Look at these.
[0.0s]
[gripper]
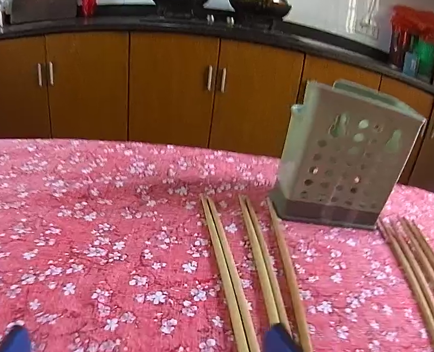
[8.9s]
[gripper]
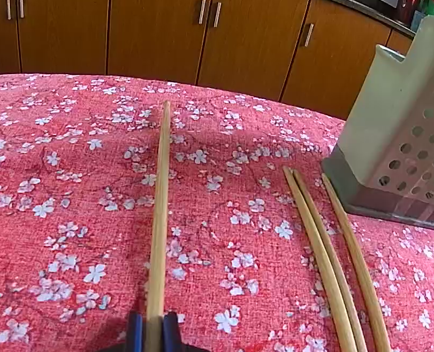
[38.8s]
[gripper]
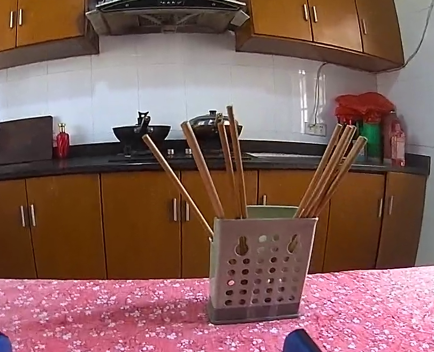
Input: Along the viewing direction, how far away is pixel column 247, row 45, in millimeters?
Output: 2062
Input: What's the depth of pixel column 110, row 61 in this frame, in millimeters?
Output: 2038
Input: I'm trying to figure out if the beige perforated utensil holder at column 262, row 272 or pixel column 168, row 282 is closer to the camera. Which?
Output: beige perforated utensil holder at column 262, row 272
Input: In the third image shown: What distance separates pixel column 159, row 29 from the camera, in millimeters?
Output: 1992
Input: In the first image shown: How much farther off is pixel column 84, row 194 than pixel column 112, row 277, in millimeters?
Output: 91
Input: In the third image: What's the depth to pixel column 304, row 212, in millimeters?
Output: 411
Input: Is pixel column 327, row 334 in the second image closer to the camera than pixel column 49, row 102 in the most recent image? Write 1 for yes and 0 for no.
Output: 1
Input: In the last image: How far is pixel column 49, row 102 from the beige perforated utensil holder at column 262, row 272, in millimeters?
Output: 2057
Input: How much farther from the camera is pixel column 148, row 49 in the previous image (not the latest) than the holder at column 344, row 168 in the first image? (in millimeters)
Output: 969
